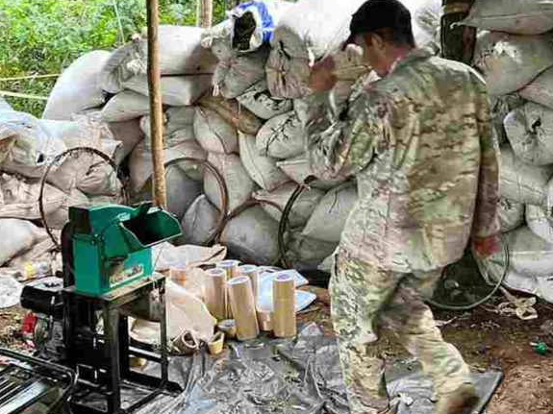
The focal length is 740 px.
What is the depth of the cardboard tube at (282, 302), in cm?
375.8
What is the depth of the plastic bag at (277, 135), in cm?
448.0
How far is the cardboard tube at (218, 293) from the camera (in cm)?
383.4
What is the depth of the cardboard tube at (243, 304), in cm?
373.4
